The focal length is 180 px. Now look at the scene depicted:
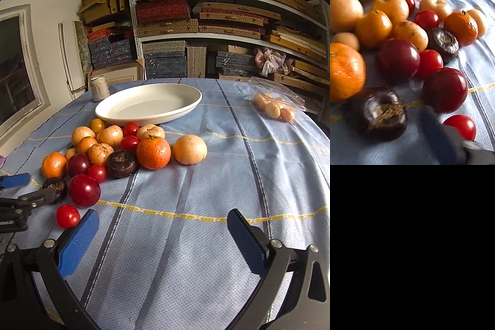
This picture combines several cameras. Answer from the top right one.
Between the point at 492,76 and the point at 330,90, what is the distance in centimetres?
19.6

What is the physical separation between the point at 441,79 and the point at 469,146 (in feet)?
0.234

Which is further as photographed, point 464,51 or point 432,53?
point 464,51

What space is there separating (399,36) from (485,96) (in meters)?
0.121

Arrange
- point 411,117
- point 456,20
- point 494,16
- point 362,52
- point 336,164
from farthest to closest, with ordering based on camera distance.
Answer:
point 494,16
point 456,20
point 362,52
point 411,117
point 336,164

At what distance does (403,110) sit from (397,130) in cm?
1.6

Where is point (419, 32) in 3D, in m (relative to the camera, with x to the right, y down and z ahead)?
(0.008, -0.048, 0.170)

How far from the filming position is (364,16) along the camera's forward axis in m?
0.161

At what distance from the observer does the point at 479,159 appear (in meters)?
0.075

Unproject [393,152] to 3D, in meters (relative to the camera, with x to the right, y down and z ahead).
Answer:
(-0.012, 0.055, 0.133)

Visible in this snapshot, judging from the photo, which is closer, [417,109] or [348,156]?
[348,156]

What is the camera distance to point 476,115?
0.177 meters

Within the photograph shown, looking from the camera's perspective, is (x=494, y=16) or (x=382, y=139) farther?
(x=494, y=16)

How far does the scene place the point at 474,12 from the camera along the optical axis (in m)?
0.243

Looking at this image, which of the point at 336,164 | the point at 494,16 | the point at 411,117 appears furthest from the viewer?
the point at 494,16

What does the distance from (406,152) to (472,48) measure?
170 mm

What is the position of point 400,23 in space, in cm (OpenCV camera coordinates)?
(-1.0, -5.8, 17.2)

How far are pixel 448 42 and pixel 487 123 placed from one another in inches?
3.85

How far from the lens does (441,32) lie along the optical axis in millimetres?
199

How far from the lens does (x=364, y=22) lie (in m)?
0.160

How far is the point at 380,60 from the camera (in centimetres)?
14.9

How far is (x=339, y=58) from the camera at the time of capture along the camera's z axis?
0.384 feet

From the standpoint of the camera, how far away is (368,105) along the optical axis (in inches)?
4.88
